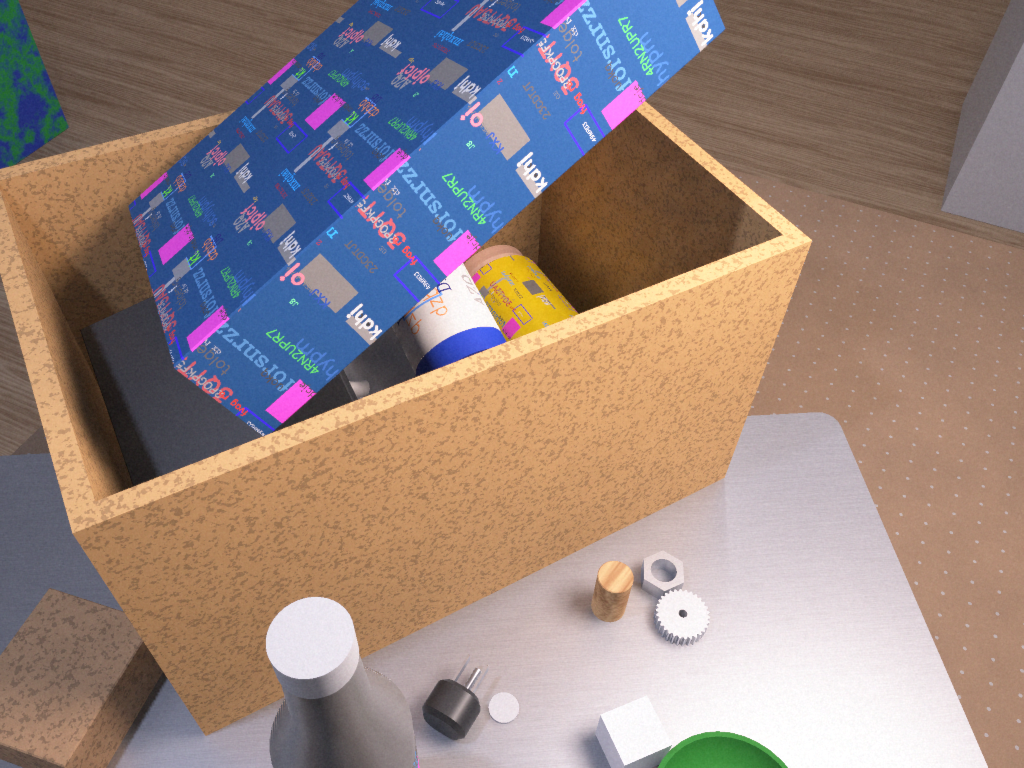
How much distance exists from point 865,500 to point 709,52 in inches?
82.32

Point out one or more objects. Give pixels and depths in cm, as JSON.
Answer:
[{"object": "cylinder", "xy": [612, 591], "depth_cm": 52.7}, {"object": "nut", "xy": [662, 564], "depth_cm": 57.8}]

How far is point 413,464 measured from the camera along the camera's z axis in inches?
16.61

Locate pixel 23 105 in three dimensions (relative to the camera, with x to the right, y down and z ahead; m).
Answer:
(-1.095, -0.624, 1.958)

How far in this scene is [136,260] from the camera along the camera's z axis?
21.95 inches

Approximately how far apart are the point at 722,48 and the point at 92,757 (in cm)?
242.6

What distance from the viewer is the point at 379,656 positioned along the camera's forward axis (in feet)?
1.762

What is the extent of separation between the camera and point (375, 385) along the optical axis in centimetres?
54.2

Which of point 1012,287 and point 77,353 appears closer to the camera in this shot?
point 77,353

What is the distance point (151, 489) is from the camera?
351 millimetres

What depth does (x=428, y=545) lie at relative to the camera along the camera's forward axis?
483 mm

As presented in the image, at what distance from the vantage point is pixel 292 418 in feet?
1.512

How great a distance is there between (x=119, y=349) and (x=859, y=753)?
48.1 cm

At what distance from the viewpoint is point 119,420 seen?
1.536 feet

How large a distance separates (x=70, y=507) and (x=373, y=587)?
18.1 cm

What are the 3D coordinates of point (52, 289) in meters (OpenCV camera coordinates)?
(-0.285, -0.059, 0.542)

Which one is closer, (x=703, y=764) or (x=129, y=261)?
(x=703, y=764)
